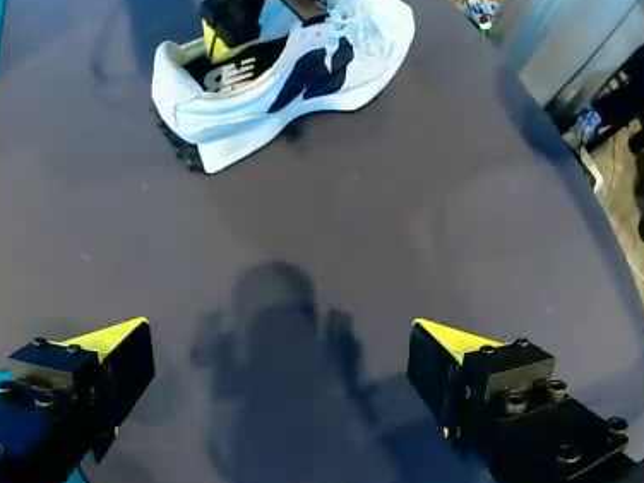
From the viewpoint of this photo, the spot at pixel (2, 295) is 10 inches away.
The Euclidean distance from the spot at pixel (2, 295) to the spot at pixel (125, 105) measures 10 inches.
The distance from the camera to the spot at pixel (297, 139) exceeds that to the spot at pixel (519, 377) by 10 inches.
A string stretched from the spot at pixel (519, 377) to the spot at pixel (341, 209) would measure 10 inches.
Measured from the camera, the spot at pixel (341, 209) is 13 inches away.
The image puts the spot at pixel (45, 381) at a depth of 2 inches.
